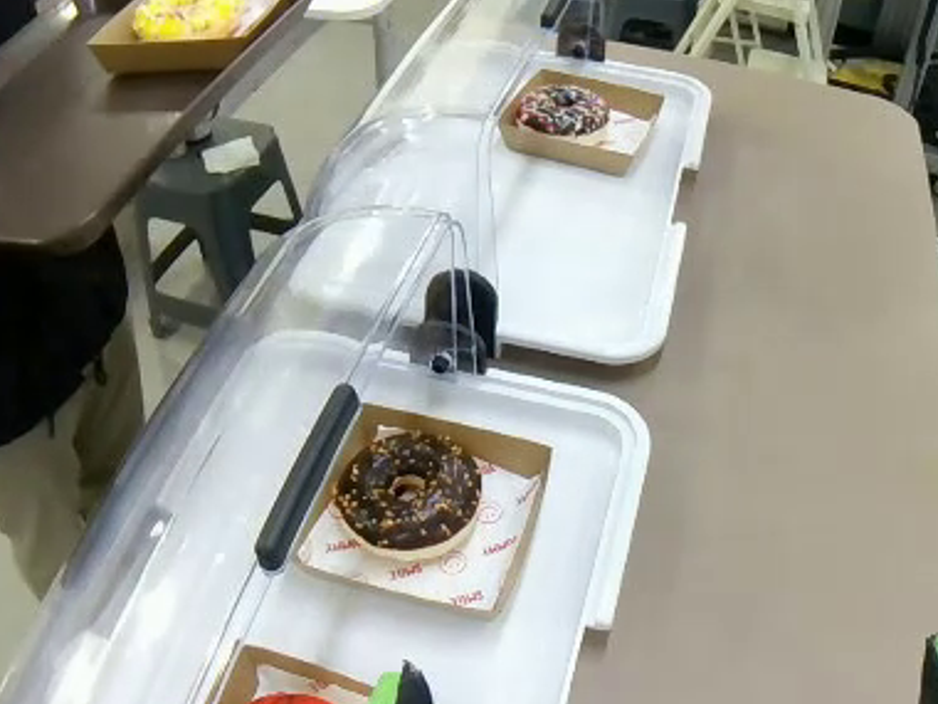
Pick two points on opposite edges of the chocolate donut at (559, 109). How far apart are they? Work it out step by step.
True size ≈ 8.9 cm
Edge pixels: (519, 109), (608, 109)
Size in the image = 608 - 519 = 89 px
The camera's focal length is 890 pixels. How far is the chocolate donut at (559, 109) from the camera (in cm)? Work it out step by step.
Depth = focal length · true size / size in the image = 890 · 8.9 / 89 = 89.0 cm
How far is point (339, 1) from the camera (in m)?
1.147
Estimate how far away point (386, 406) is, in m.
0.632
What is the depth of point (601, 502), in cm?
59.7
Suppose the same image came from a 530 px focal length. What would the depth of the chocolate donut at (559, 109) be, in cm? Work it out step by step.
Depth = focal length · true size / size in the image = 530 · 8.9 / 89 = 53.0 cm
